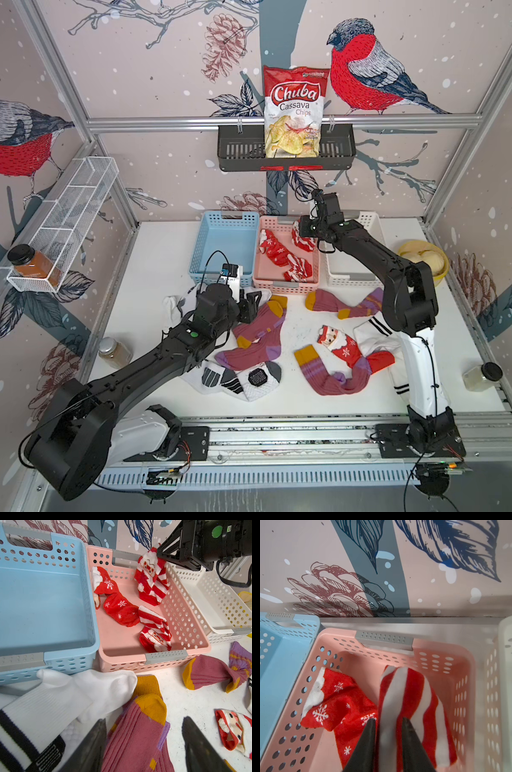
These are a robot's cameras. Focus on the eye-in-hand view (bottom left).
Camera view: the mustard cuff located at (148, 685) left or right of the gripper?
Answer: Right.
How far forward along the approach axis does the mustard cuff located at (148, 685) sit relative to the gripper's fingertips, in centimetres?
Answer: 14.5 cm.
